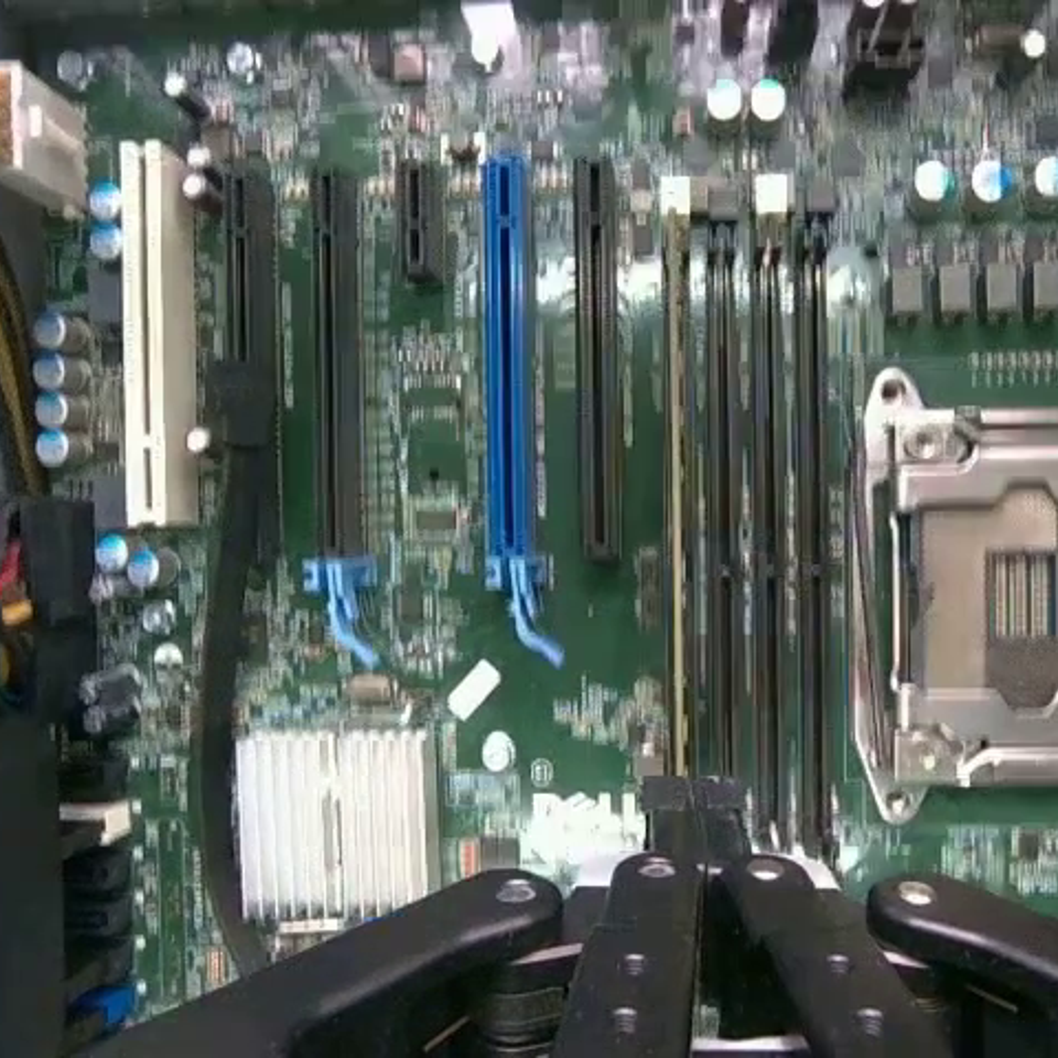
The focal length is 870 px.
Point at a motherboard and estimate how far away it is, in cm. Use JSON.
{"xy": [728, 375], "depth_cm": 20.0}
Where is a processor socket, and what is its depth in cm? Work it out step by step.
Pixel: (1026, 607)
Opposite edges: (1033, 408), (1033, 783)
Span in the image = 783 − 408 = 375 px
Actual span ≈ 8.4 cm
Depth = focal length × actual span ÷ span in the image = 870 × 8.4 ÷ 375 = 19.5 cm
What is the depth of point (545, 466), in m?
0.20
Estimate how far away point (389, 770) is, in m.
0.20
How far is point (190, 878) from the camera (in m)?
0.21
